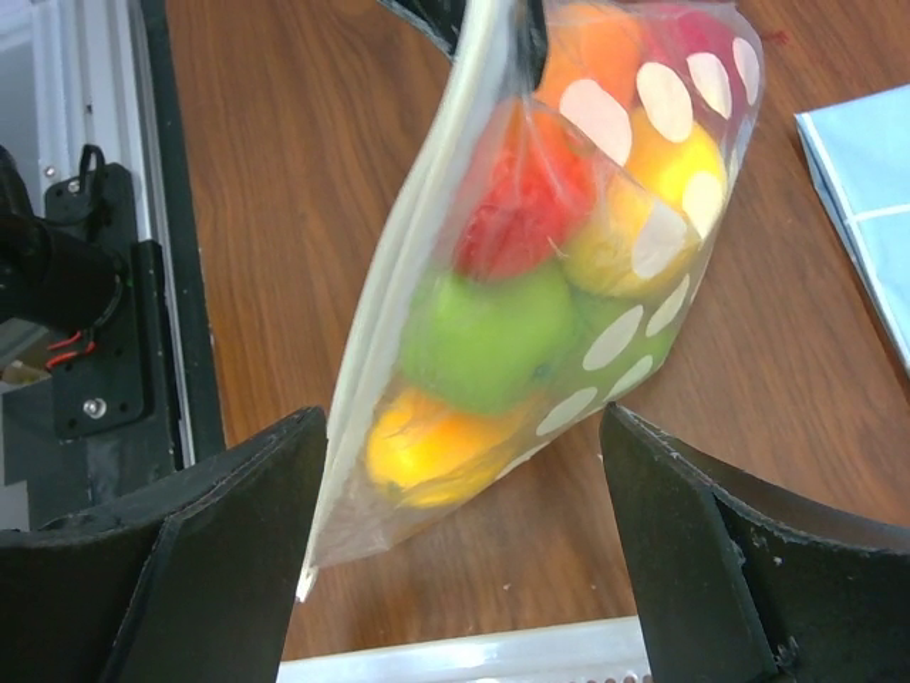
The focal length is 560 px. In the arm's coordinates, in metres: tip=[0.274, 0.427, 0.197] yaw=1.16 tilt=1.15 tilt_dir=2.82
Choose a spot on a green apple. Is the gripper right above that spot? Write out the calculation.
Green apple: pixel (481, 342)
Where the gripper would land: (521, 462)
Error right in the picture ≈ 0.004 m
Error up in the picture ≈ 0.023 m
Picture right, in the arm's axes = (cos(yaw), sin(yaw)) = (cos(1.16), sin(1.16)) = (0.399, 0.917)
Picture up, in the arm's axes = (-sin(yaw), cos(yaw)) = (-0.917, 0.399)
Move = error right · picture right + error up · picture up = 0.004 · (0.399, 0.917) + 0.023 · (-0.917, 0.399) = (-0.019, 0.013) m
Goal = tip + move = (0.274, 0.427) + (-0.019, 0.013) = (0.255, 0.440) m
Length of the move = √((-0.019)² + 0.013²) = 0.023 m
Lined up (within 0.02 m)? 0.023 ≥ 0.02, so no
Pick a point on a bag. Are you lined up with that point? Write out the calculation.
Bag: pixel (570, 269)
Where the gripper would land: (521, 462)
Error right in the picture ≈ 0.030 m
Error up in the picture ≈ 0.044 m
Picture right, in the arm's axes = (cos(yaw), sin(yaw)) = (cos(1.16), sin(1.16)) = (0.399, 0.917)
Picture up, in the arm's axes = (-sin(yaw), cos(yaw)) = (-0.917, 0.399)
Move = error right · picture right + error up · picture up = 0.030 · (0.399, 0.917) + 0.044 · (-0.917, 0.399) = (-0.028, 0.045) m
Goal = tip + move = (0.274, 0.427) + (-0.028, 0.045) = (0.246, 0.472) m
Length of the move = √((-0.028)² + 0.045²) = 0.053 m
Lined up (within 0.02 m)? 0.053 ≥ 0.02, so no
